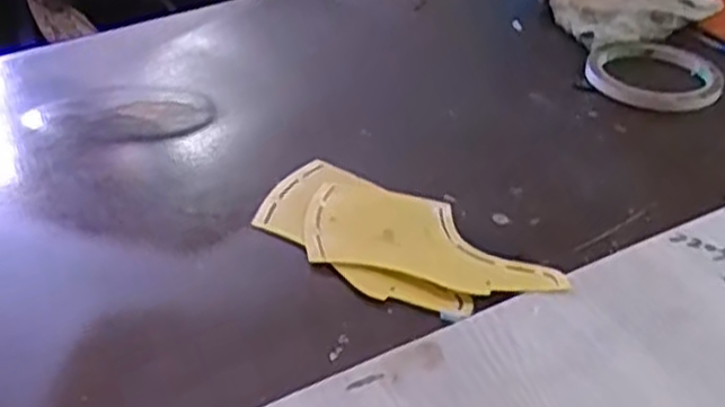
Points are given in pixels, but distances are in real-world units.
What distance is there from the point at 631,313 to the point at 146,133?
0.32 m

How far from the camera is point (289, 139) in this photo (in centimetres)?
70.9

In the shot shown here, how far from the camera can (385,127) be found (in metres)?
0.76

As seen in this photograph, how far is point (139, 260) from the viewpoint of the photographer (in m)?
0.44

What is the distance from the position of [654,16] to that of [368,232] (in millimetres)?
368

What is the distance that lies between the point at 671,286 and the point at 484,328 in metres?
0.10

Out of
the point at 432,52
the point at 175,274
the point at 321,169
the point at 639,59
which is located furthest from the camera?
the point at 432,52

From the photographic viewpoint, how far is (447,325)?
15.50 inches

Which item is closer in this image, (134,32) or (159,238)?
(159,238)

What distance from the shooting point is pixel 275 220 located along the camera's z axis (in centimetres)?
46.7

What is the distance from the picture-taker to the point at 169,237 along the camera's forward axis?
1.442 ft

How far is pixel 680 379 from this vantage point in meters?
0.36

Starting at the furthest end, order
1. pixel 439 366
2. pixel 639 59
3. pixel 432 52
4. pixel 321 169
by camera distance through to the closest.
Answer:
pixel 432 52 > pixel 639 59 > pixel 321 169 > pixel 439 366

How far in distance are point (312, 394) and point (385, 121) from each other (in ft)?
1.41

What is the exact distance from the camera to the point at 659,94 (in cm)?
59.5

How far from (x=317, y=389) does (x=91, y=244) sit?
17.1cm

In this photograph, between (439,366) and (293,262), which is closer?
(439,366)

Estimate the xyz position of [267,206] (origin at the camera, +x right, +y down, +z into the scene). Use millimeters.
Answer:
(-53, 2, 477)

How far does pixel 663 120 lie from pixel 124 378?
394 millimetres

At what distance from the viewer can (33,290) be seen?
0.43 meters

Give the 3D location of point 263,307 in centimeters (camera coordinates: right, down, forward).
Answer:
(-4.6, 4.8, 39.6)

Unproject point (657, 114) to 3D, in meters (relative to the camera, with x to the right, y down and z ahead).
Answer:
(0.201, -0.061, 0.579)

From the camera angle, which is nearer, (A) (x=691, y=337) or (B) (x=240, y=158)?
(A) (x=691, y=337)
